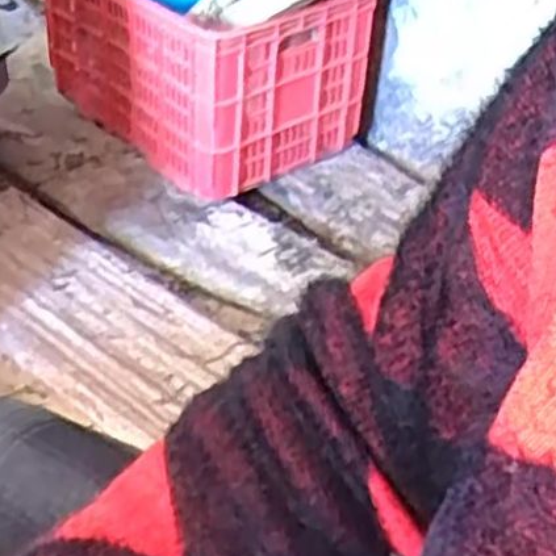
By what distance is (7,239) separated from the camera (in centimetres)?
140.0

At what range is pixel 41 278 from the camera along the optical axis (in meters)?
1.341

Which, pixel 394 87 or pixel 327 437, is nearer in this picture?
pixel 327 437

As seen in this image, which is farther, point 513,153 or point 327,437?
point 327,437

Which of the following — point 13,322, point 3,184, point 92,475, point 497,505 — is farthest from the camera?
point 3,184

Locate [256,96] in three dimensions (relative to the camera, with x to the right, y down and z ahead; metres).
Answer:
(-0.032, -0.279, 1.460)

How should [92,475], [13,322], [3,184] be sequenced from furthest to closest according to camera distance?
[3,184] → [13,322] → [92,475]

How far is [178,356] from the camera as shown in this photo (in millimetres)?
1244

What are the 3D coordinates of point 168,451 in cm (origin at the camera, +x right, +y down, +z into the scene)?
(-4.6, 7.2, 41.1)

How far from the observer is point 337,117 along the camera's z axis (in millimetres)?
1614

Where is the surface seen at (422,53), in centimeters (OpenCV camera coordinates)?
(23.9, -37.1, 157.2)

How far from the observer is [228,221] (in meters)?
1.486

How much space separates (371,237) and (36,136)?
0.593 meters

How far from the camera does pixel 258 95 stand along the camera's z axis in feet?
4.792

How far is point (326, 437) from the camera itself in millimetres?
414

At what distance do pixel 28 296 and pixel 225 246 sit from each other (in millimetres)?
299

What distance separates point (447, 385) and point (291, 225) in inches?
46.53

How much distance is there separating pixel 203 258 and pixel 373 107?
482 mm

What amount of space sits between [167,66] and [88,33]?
25.6 cm

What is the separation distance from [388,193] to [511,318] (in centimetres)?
128.7

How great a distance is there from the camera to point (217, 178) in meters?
1.497

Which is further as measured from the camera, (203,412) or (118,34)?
(118,34)

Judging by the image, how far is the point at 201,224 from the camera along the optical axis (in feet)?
4.845
